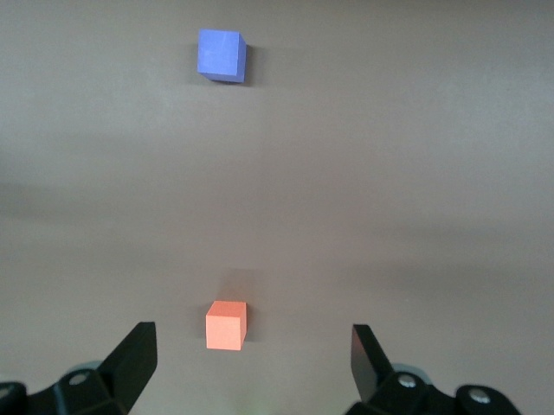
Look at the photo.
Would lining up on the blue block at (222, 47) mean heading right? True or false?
False.
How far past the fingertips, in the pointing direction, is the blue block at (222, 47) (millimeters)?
351
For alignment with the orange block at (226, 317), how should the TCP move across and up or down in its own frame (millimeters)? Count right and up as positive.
-76, -175
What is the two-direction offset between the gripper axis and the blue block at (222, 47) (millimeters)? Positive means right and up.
-69, 254
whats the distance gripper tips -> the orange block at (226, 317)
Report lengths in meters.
0.438
